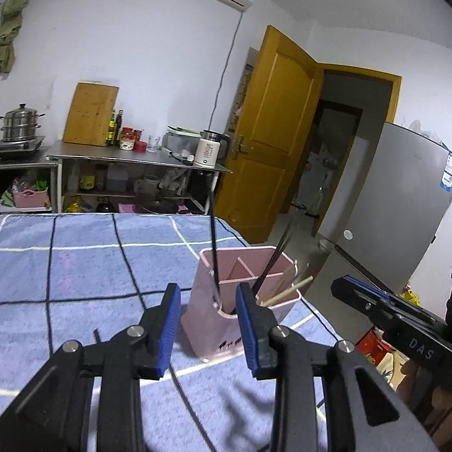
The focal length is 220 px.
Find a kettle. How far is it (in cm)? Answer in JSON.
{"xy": [212, 150], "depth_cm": 133.1}
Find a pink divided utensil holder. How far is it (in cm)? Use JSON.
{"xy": [212, 331], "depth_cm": 25.9}
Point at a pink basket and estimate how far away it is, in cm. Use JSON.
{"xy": [29, 198], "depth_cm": 90.0}
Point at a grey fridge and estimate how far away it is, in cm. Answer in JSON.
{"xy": [394, 222], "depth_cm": 79.4}
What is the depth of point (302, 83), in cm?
144.5
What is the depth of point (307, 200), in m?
3.680
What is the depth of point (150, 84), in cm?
130.2
